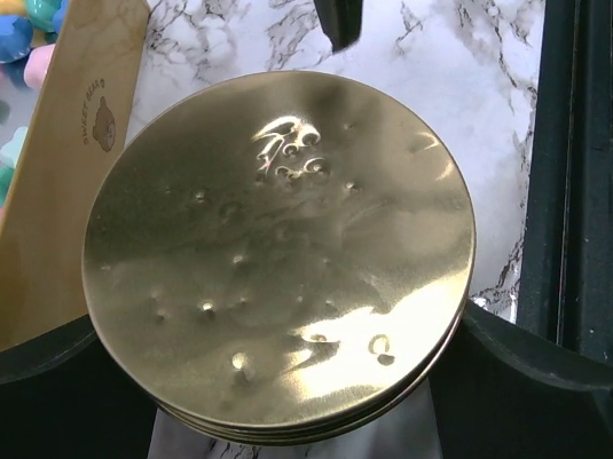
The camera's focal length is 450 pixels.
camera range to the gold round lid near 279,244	0.09 meters.
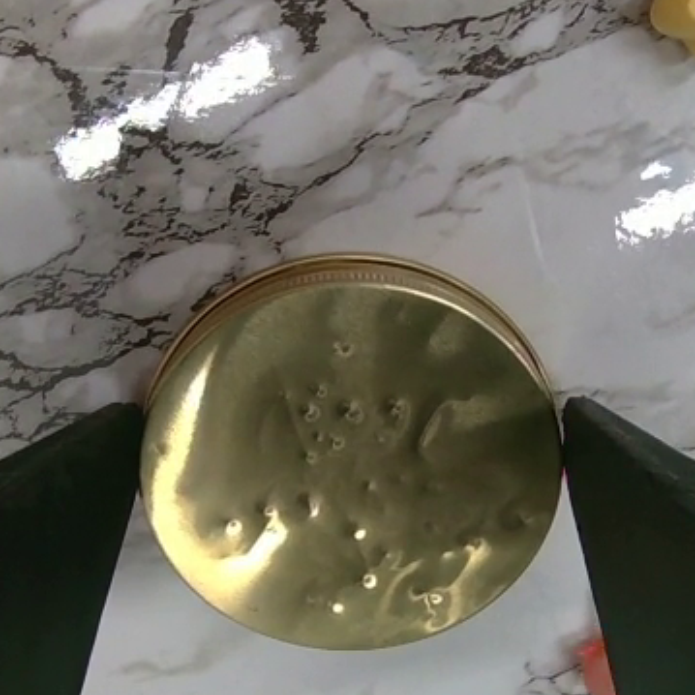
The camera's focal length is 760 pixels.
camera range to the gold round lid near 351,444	0.14 meters.
